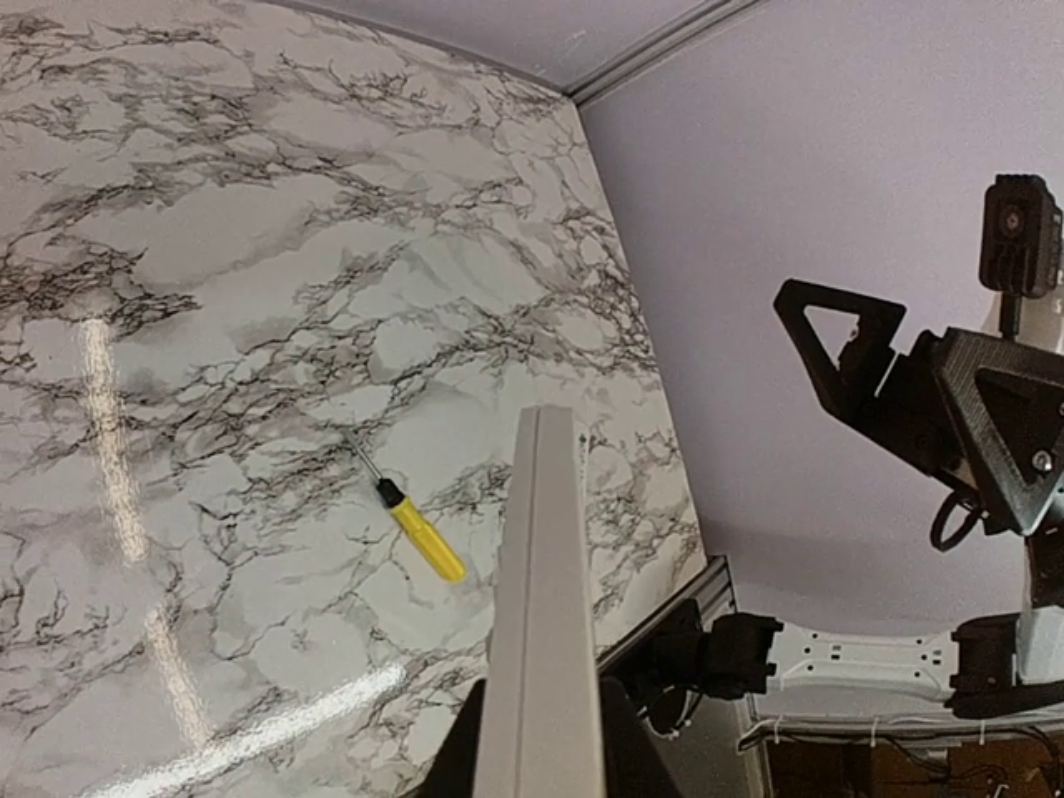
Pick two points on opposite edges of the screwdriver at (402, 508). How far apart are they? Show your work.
Actual size: about 14.2 cm
Opposite edges: (344, 436), (459, 580)
Apparent size = sqrt((459 - 344)^2 + (580 - 436)^2) = 184 px
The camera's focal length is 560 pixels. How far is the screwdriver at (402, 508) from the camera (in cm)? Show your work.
Depth = focal length * actual size / apparent size = 560 * 14.2 / 184 = 43.2 cm
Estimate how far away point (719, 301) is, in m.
0.711
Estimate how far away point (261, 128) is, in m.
0.383
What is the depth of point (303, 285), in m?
0.393
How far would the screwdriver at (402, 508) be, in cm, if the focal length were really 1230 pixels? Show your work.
Depth = focal length * actual size / apparent size = 1230 * 14.2 / 184 = 94.9 cm
